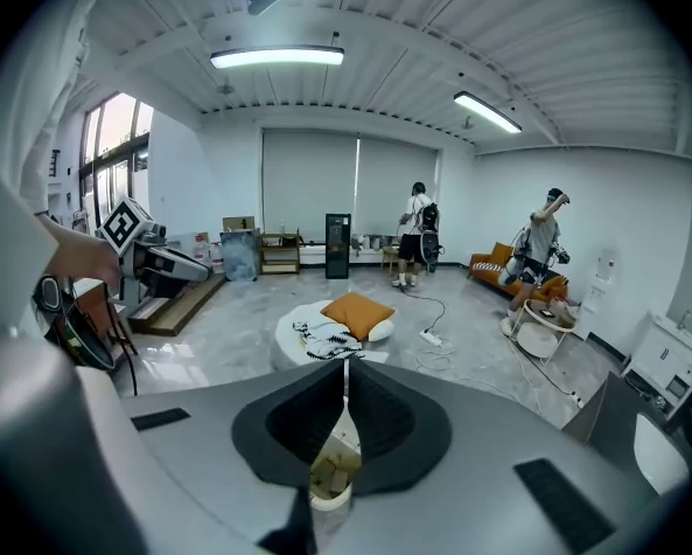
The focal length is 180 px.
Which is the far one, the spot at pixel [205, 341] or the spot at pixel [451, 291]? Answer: spot at pixel [451, 291]
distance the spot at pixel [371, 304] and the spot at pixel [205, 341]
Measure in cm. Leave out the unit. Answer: 160
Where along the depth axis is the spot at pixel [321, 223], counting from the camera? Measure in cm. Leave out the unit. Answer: 331
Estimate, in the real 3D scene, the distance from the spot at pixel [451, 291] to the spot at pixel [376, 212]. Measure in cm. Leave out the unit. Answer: 205
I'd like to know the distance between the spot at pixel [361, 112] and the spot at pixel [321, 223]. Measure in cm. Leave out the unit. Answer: 220
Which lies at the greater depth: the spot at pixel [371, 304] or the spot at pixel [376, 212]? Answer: spot at pixel [376, 212]
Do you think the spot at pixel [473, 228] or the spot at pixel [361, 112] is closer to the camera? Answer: spot at pixel [361, 112]
